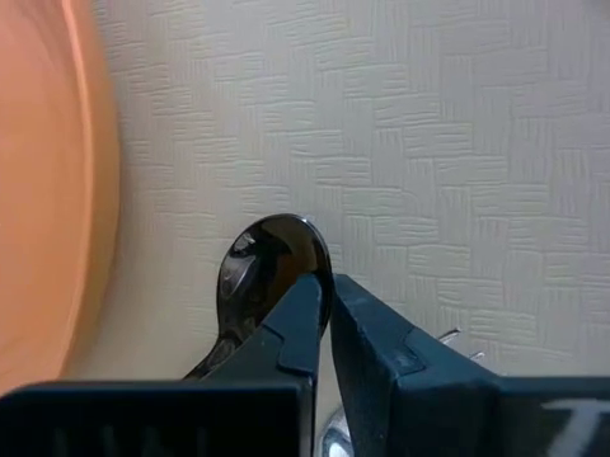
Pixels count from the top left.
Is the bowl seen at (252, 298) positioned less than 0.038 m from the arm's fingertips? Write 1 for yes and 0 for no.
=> 1
